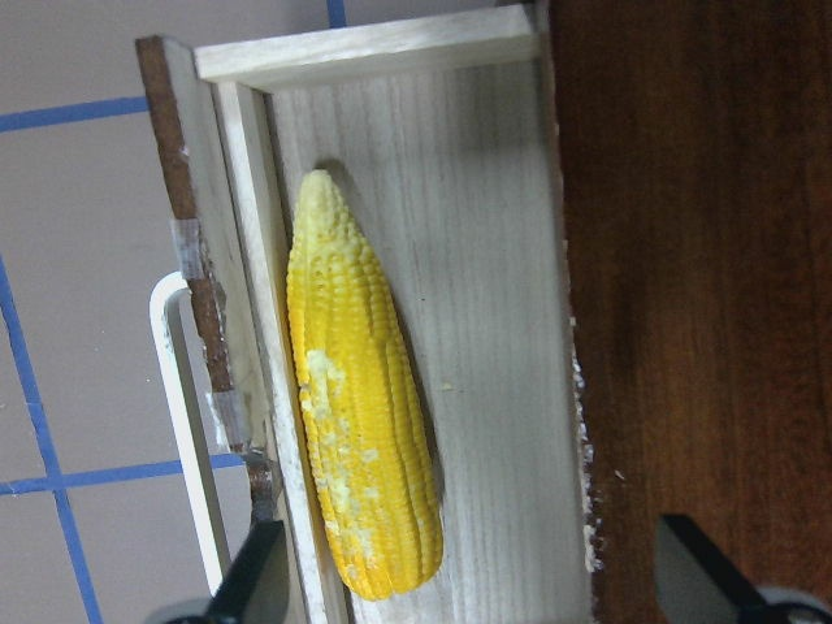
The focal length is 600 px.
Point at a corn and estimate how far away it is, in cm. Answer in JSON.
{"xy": [364, 442], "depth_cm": 25.7}
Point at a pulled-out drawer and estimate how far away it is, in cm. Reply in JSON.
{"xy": [494, 259], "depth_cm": 29.2}
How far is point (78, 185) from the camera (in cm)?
38.8
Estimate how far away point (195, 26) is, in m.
0.368
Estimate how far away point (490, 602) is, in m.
0.334
